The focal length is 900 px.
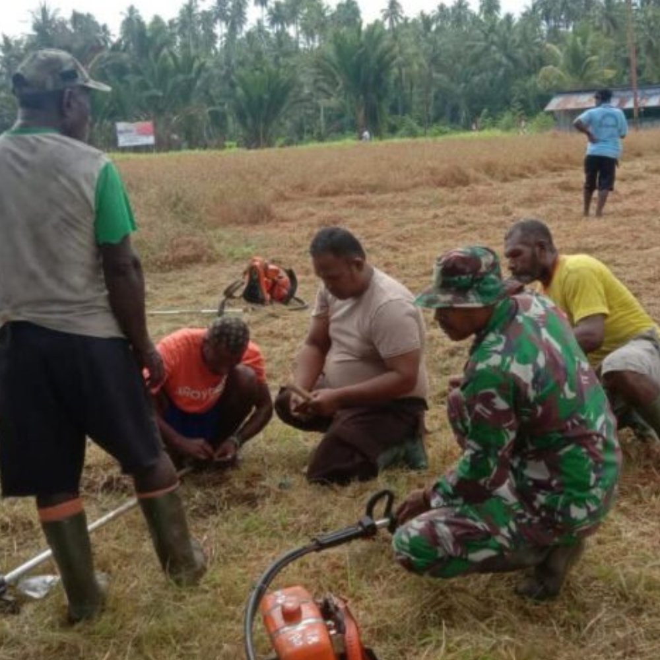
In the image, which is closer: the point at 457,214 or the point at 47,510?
the point at 47,510

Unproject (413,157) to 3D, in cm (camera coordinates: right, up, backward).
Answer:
(175, 363, -1898)

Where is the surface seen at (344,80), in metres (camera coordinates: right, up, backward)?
(0.80, 13.41, -48.53)

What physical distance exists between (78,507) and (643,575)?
1692 millimetres

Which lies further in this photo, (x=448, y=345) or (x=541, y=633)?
(x=448, y=345)

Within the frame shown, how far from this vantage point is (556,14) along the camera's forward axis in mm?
77250

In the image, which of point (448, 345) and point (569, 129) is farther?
point (569, 129)

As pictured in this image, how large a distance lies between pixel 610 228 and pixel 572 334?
748 centimetres

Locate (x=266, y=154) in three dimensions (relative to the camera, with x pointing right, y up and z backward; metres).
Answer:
(-1.76, 4.89, -25.20)

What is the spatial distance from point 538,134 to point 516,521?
91.1 ft

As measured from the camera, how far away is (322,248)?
351 centimetres

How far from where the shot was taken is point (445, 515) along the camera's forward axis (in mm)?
2590

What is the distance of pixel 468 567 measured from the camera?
258 centimetres

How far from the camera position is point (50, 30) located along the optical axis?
5181 cm

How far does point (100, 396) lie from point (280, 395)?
153cm

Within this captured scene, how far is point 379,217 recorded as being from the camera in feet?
39.7

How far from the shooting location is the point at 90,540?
2.81 metres

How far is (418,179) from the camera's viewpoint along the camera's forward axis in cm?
1545

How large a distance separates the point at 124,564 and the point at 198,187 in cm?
1050

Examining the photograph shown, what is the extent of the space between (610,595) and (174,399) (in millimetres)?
1819

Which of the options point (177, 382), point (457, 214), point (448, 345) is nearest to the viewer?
point (177, 382)

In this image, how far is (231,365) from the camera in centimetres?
355

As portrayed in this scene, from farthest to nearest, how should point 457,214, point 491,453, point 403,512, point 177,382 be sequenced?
point 457,214
point 177,382
point 403,512
point 491,453
